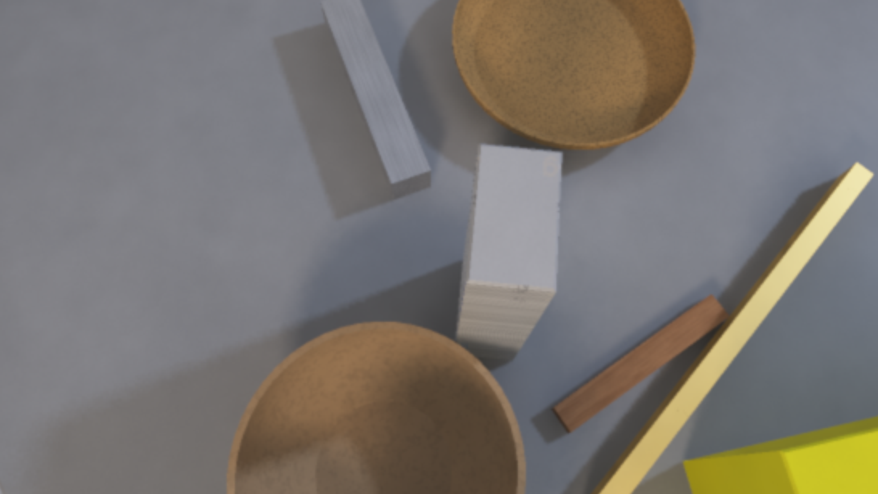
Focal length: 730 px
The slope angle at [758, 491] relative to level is 90°.
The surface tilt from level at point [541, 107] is 0°.
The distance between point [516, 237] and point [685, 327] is 13 cm.
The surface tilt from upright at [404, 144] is 90°.
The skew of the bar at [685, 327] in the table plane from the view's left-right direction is 33°.
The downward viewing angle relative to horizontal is 72°.
